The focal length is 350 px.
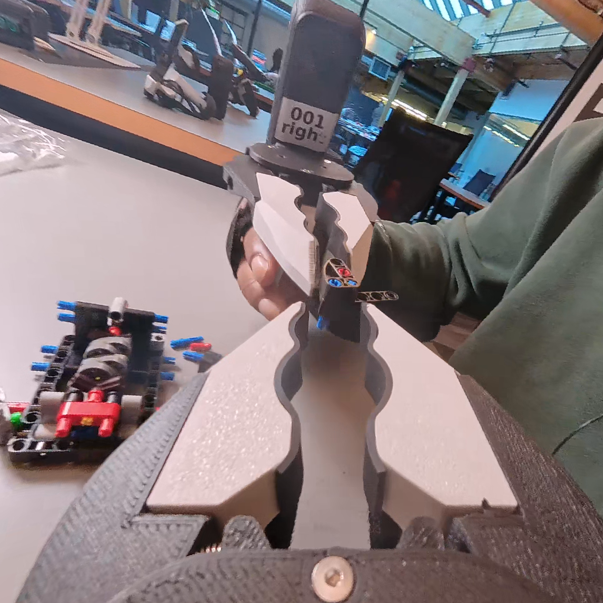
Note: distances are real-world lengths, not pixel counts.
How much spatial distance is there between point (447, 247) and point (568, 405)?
23.2 cm

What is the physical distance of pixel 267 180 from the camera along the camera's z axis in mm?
220

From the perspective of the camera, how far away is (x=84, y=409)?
166 mm

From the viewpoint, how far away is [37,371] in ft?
0.647

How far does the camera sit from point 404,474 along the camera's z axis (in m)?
0.064

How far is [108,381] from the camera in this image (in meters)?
0.181

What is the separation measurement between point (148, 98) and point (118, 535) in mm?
844

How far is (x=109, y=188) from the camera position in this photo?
476 mm

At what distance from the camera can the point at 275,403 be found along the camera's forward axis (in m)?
0.084

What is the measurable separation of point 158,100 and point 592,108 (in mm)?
784

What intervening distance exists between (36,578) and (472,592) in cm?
6.5

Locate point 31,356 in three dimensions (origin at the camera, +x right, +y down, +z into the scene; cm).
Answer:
(-15.5, 3.5, 21.9)

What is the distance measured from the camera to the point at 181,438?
0.076 m

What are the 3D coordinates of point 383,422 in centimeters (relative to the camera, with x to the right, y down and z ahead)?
(1.9, 2.8, 7.6)

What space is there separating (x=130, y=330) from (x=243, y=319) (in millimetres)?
118

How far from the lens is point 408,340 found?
0.345 feet

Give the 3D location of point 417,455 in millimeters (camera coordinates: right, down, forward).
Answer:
(24, 32, 68)

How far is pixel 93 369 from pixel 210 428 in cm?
12.6
